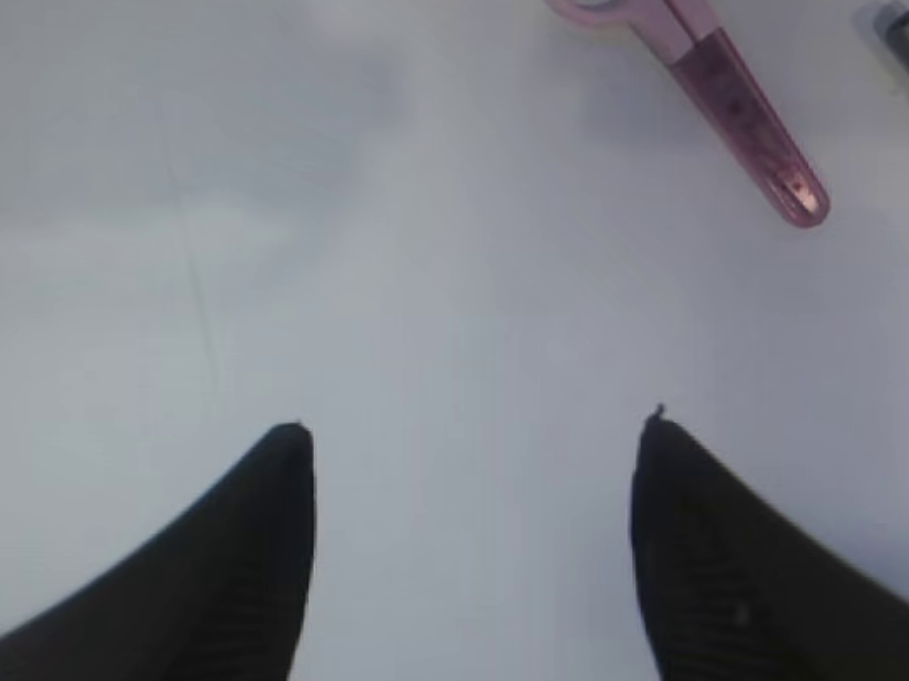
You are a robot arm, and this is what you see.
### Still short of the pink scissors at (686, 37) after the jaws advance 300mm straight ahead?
no

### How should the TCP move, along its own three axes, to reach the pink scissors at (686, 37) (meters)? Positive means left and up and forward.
[-0.064, 0.047, 0.151]

